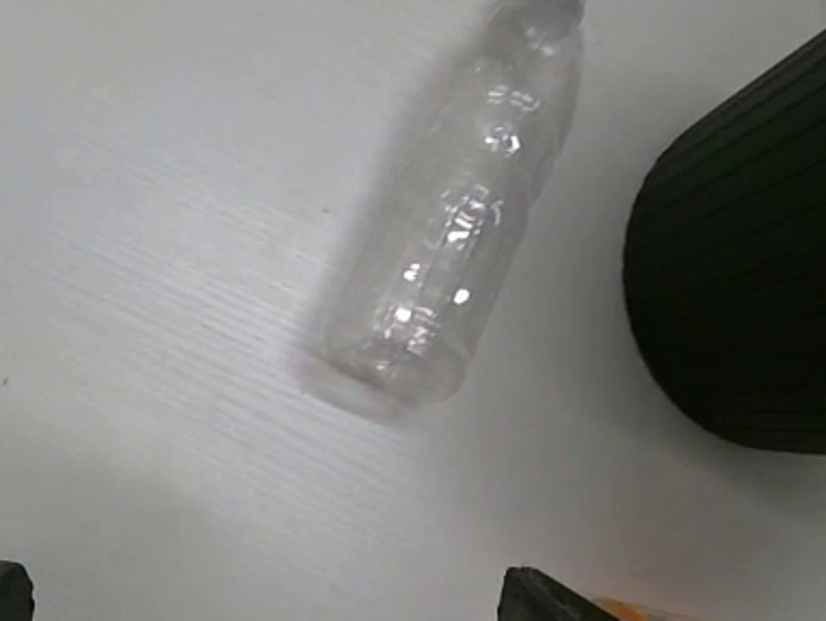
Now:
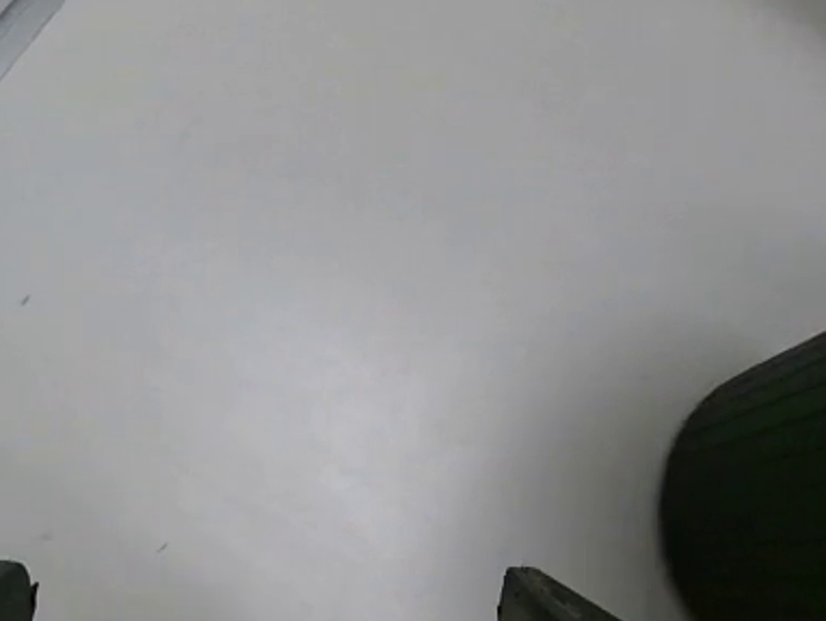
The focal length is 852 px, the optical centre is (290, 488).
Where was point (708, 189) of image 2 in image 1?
out of view
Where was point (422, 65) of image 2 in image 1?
out of view
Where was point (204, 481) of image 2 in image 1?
[37, 299]
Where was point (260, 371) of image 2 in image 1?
[79, 161]
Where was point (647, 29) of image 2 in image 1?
out of view
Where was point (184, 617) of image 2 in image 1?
[44, 455]
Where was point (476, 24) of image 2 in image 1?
out of view
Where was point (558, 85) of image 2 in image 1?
out of view
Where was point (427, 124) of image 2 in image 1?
out of view
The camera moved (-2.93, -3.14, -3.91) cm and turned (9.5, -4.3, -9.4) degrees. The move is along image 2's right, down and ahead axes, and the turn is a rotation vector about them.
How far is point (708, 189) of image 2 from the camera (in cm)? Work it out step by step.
Match in image 1: out of view, so can't triangulate
Depth ~ 48.5 cm
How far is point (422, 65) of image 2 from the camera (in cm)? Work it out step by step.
Match in image 1: out of view, so can't triangulate
Depth ~ 46.8 cm
